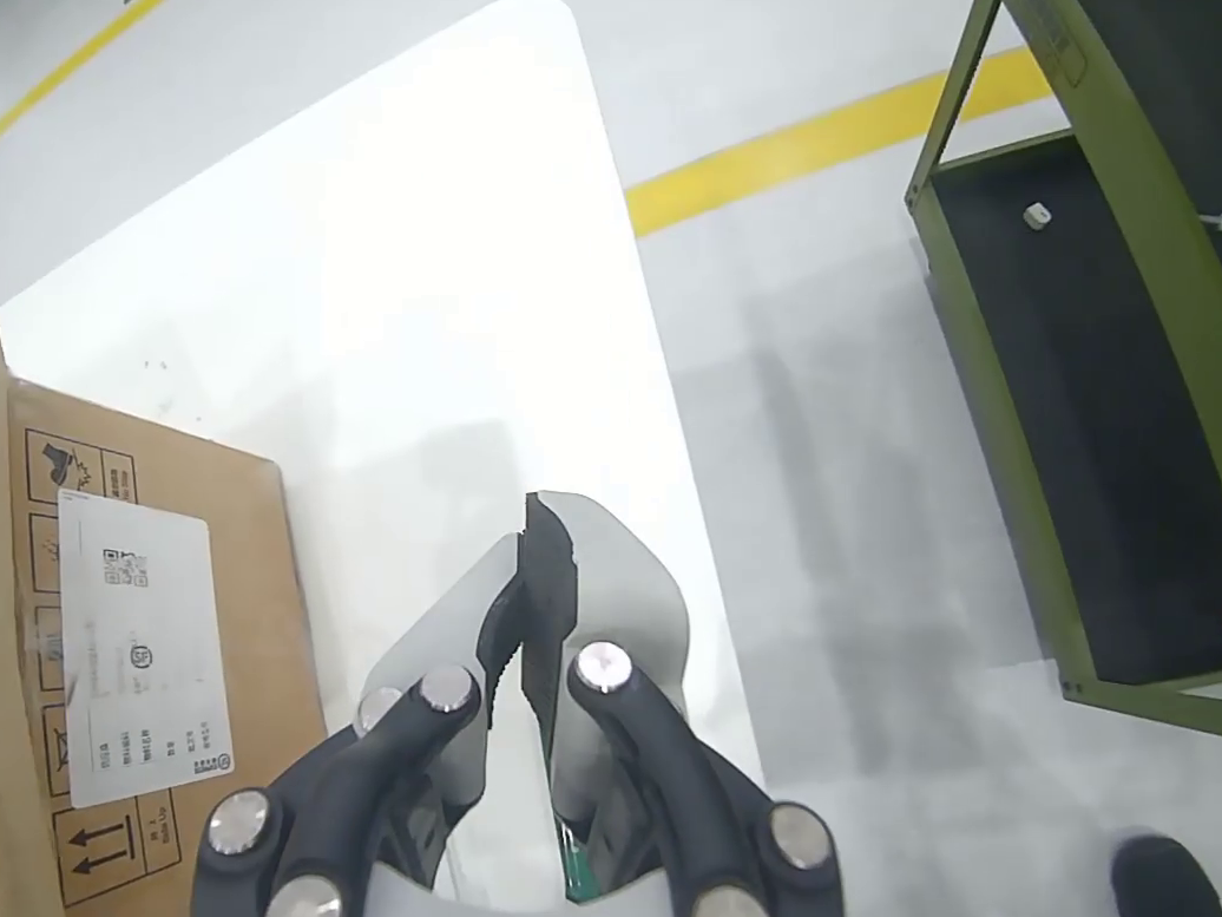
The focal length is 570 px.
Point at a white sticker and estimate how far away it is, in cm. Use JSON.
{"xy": [146, 703], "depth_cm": 22.8}
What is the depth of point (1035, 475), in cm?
61.4
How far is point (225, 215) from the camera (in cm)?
42.0
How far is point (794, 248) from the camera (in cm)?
87.9
